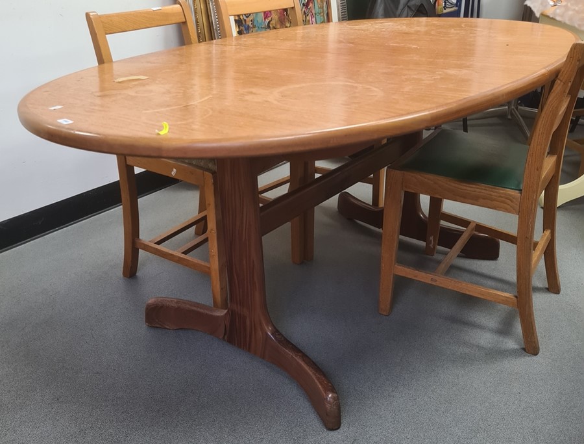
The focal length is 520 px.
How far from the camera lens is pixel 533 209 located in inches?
54.0

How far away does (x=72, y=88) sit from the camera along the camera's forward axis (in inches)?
48.9

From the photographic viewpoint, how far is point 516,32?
1.86m

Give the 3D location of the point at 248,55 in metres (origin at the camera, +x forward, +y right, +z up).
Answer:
(1.62, -0.14, 0.52)

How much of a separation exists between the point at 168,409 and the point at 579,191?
6.58 feet

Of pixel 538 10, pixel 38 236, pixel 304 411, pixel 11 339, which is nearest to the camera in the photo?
pixel 304 411

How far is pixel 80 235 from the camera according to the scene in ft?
7.59

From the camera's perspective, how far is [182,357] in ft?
5.08

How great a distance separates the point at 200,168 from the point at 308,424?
2.49 feet

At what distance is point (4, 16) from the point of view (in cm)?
202

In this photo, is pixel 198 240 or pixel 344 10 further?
pixel 344 10

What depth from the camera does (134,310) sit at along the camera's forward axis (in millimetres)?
1778

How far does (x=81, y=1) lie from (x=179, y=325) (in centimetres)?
152

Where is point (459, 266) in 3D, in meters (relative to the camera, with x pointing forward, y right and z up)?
(1.97, 0.63, -0.17)

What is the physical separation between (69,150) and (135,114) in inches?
60.7

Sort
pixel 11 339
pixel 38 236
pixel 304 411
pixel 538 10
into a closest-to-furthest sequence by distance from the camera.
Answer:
pixel 304 411, pixel 11 339, pixel 38 236, pixel 538 10

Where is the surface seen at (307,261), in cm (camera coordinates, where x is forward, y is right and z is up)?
(204, 6, -15)

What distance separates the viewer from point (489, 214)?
2.39 metres

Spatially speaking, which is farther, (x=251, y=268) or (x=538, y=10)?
(x=538, y=10)

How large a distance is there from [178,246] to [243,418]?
102 centimetres

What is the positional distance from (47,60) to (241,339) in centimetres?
151

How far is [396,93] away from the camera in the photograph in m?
1.09

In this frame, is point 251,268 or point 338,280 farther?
point 338,280
